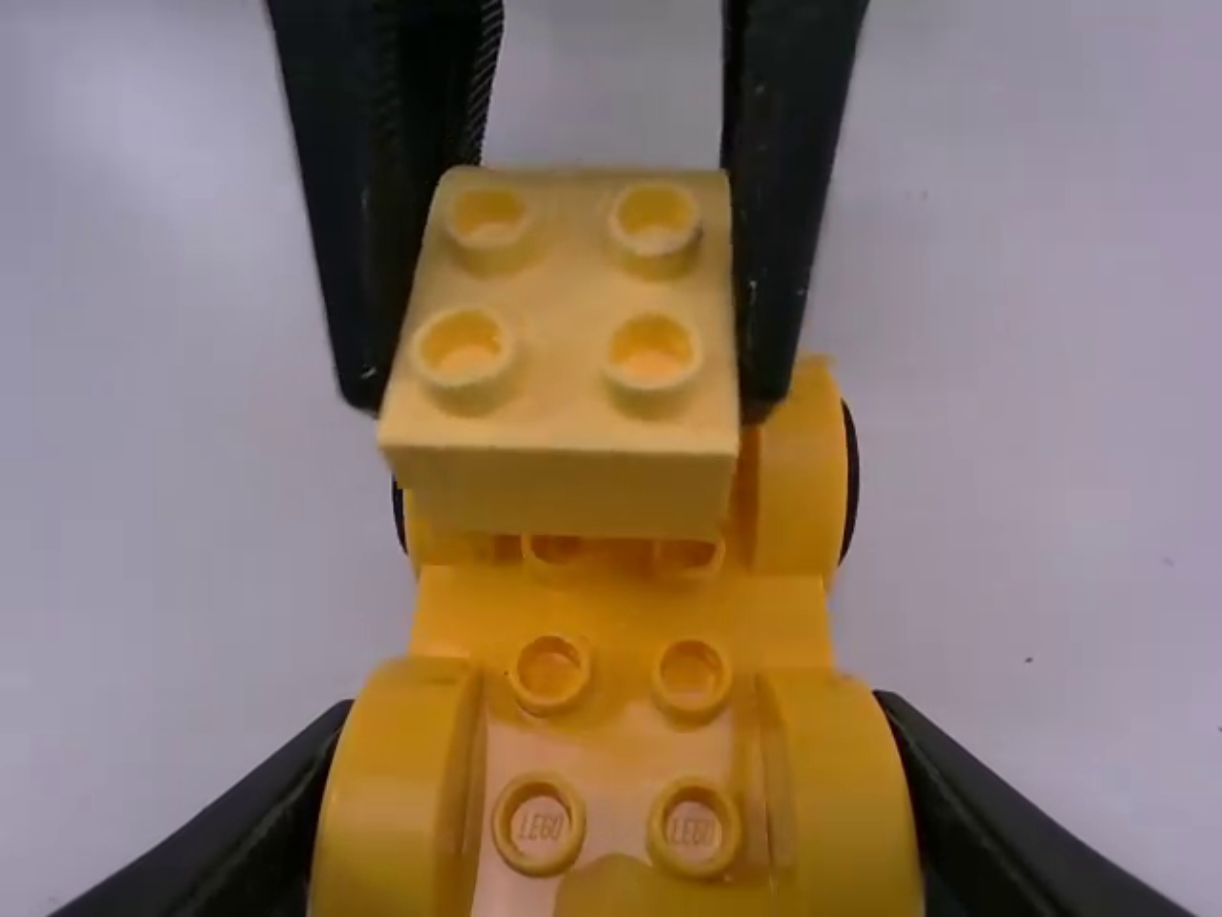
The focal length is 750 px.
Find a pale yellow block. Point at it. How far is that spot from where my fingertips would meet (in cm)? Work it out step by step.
Where the fingertips would meet: at (618, 742), depth: about 9.5 cm
Pale yellow block: at (562, 392), depth: about 6.8 cm
Ahead = object depth - fingertip depth = 6.8 - 9.5 = -2.7 cm
Right of the fingertips: about -0.5 cm
Down from the fingertips: about -4.2 cm
Straight-line distance = sqrt(ahead^2 + right^2 + down^2) = sqrt((-2.7)^2 + (-0.5)^2 + (-4.2)^2) = 5.0 cm
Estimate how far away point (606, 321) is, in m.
0.072
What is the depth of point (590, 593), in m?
0.094
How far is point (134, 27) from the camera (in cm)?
21.0
